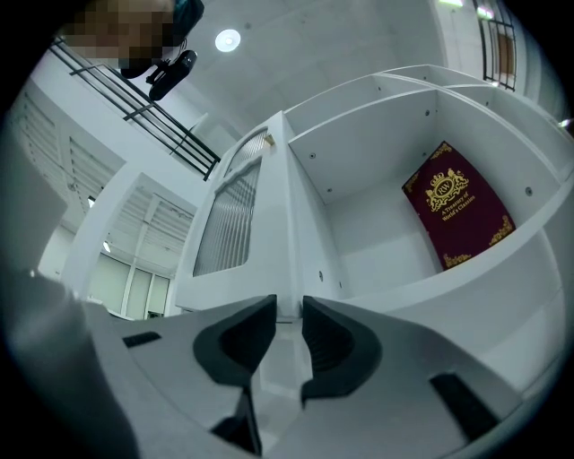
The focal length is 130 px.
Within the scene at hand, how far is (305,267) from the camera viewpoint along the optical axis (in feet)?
0.457

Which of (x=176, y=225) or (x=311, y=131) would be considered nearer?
(x=311, y=131)

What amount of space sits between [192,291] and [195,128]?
3.645 m

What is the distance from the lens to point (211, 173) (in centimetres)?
187.4

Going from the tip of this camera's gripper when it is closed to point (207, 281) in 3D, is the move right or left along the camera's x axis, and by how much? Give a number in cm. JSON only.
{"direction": "left", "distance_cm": 11.0}

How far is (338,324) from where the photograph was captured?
0.197 ft

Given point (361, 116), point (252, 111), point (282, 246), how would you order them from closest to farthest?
point (282, 246), point (361, 116), point (252, 111)

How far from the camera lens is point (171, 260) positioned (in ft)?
10.070

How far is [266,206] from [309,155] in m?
0.199

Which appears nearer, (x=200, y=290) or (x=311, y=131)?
(x=200, y=290)

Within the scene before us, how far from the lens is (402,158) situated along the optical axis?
0.903 ft

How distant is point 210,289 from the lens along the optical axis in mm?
159

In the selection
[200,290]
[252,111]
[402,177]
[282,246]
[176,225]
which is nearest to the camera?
[282,246]

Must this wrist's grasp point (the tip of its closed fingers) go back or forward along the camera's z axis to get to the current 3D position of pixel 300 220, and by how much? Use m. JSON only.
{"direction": "forward", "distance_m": 0.058}

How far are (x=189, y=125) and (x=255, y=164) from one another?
312.6 cm

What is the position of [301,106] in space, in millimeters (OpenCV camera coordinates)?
(45, -455, 396)

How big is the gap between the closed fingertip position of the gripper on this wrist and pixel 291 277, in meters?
0.019

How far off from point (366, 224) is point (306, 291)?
28.6 cm

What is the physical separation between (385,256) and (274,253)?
0.275 m

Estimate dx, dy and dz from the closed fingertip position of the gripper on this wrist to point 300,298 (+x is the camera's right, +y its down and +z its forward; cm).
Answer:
(1.7, 1.1, 0.9)

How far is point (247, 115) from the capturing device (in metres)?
2.858

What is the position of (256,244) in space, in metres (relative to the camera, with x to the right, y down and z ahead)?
(-0.037, 0.017, 0.150)

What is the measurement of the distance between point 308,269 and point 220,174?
424mm

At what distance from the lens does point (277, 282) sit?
4.86 inches

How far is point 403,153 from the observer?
264 mm

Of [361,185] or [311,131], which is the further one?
[361,185]

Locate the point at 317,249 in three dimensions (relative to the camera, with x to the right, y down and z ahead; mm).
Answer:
(41, 29, 191)
